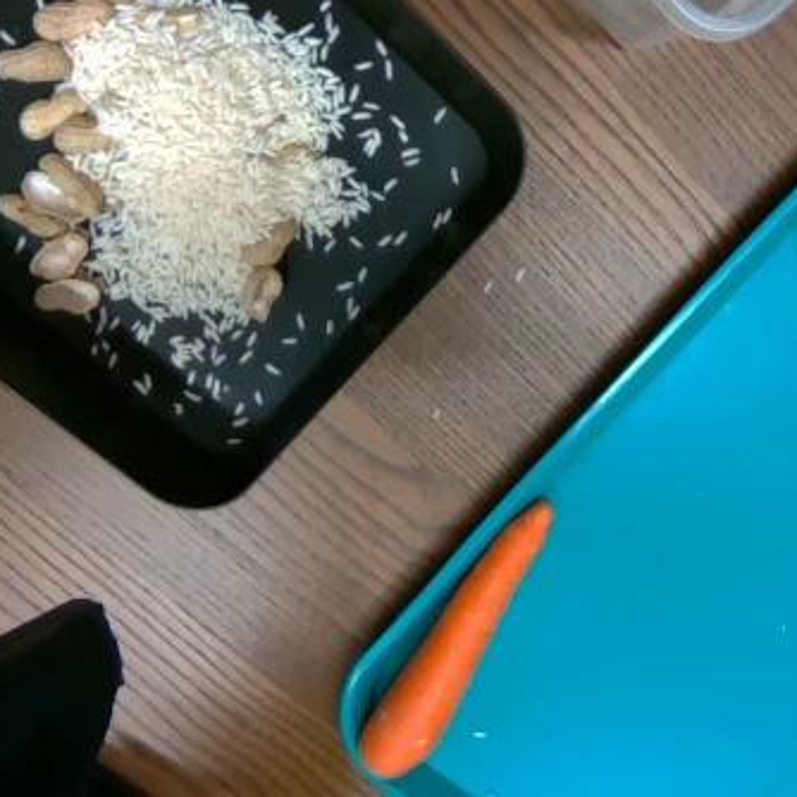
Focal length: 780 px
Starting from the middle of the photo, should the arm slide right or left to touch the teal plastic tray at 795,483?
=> Right
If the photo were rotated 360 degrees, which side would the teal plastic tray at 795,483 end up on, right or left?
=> Right
